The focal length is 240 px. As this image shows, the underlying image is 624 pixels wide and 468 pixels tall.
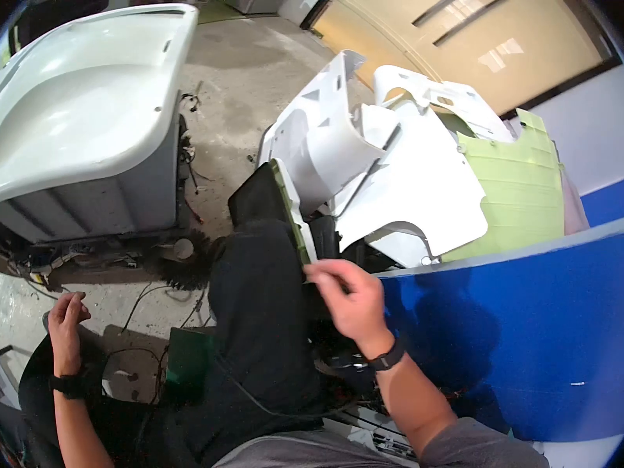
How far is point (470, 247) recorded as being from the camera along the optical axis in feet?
1.516

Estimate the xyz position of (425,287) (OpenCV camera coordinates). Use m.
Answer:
(0.244, 0.112, 0.469)

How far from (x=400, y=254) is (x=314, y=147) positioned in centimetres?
35.4

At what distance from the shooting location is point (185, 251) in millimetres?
609

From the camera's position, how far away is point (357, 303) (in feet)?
0.884

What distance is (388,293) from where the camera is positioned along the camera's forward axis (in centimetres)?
57.9

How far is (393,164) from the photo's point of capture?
532 millimetres

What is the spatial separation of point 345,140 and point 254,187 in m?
0.319

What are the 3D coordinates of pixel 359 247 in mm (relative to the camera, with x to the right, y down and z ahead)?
(125, 36, 624)

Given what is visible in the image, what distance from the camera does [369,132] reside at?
1.917 feet

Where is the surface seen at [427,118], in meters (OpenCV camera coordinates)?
(0.278, -0.280, 0.485)

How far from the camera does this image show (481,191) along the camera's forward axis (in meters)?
0.374

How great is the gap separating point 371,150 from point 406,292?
0.328 m

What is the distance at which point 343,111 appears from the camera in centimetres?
47.9

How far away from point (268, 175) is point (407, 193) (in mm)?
368

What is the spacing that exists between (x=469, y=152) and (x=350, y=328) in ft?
1.402

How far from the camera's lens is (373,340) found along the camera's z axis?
0.900 ft
